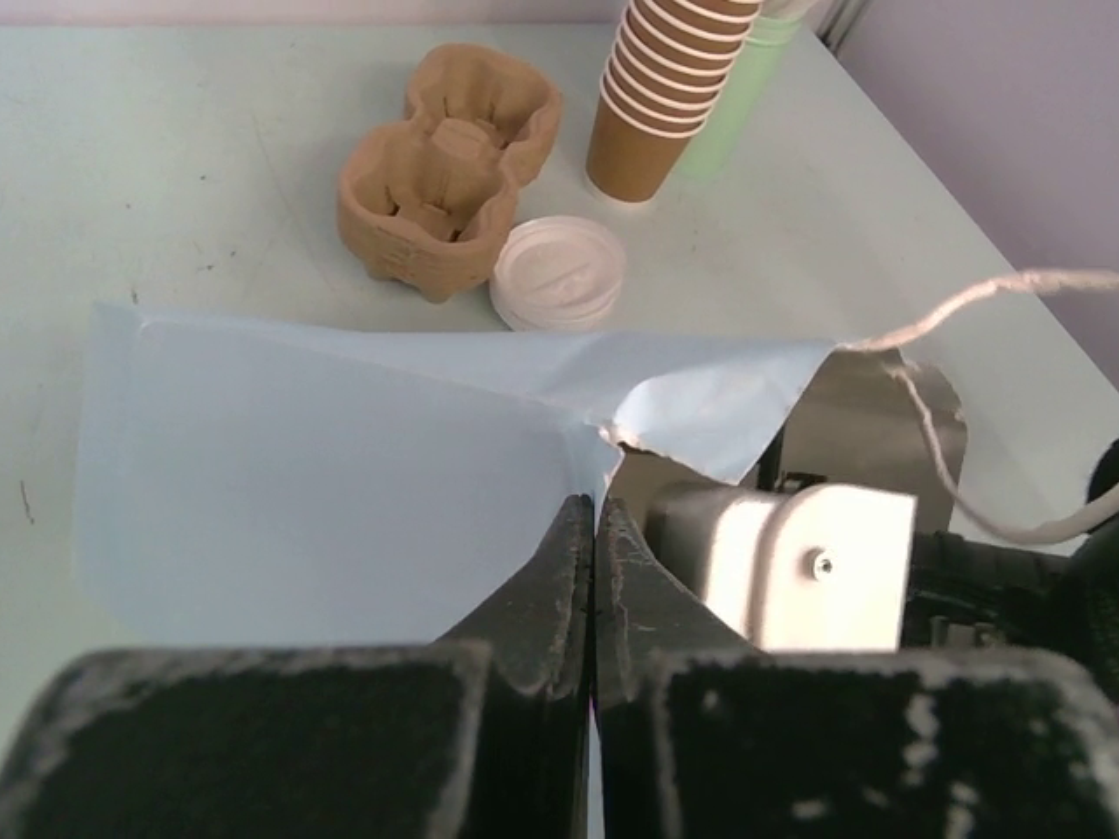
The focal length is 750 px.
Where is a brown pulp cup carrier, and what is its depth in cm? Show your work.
Location: (437, 170)
Endpoints: (372, 131), (516, 202)
Size in the image = sqrt((516 - 372)^2 + (202 - 131)^2) = 161 px
Physical size ≈ 10.4 cm
Distance from the camera = focal length * physical size / size in the image = 750 * 10.4 / 161 = 48.4 cm
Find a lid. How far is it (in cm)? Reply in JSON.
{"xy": [560, 263], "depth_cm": 54.0}
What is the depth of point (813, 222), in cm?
71.4
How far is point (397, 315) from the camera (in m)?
0.515
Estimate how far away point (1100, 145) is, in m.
0.749
